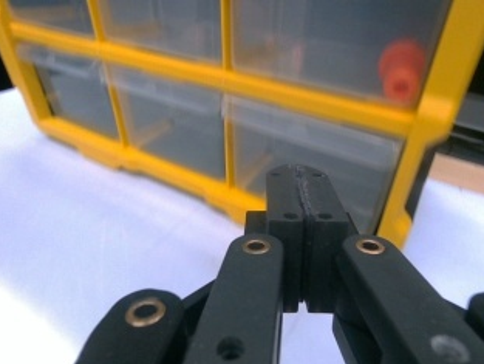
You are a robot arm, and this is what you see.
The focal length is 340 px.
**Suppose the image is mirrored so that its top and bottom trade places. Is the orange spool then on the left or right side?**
right

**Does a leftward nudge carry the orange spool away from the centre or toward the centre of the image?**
toward the centre

